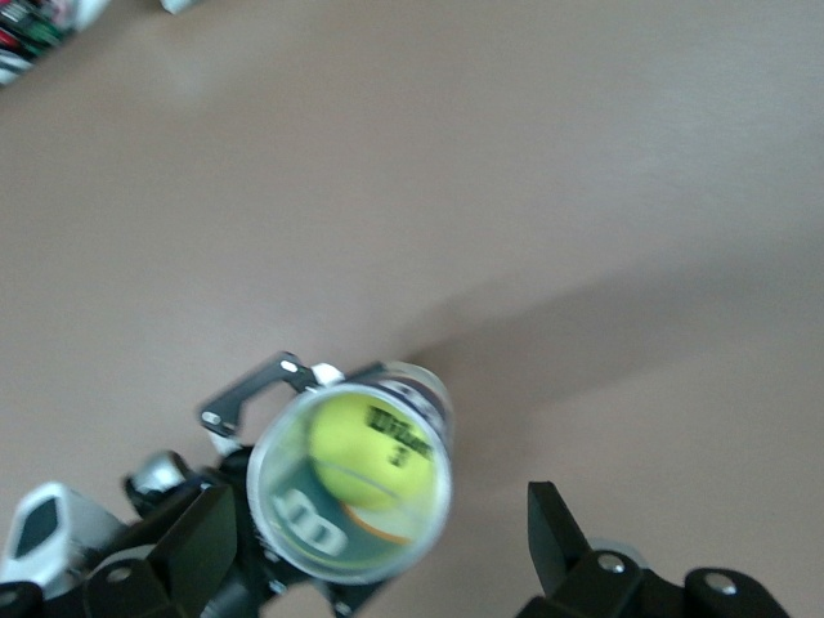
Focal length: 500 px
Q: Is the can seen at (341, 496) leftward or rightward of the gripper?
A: left
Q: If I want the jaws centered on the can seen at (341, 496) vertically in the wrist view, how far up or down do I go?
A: 2.8 cm down
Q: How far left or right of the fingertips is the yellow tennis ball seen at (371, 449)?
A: 0.8 cm left
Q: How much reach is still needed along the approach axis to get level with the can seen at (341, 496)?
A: 5.2 cm
